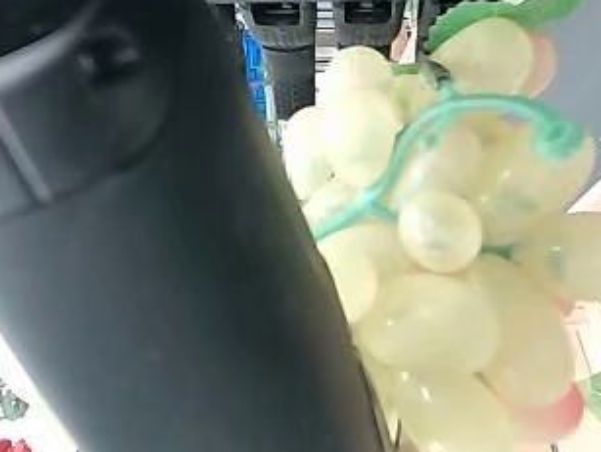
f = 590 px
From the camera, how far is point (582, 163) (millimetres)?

118 millimetres

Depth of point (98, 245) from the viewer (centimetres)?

6.3 centimetres

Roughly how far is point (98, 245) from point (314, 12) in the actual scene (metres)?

0.081 metres

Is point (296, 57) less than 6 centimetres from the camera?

no

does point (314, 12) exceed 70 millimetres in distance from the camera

yes

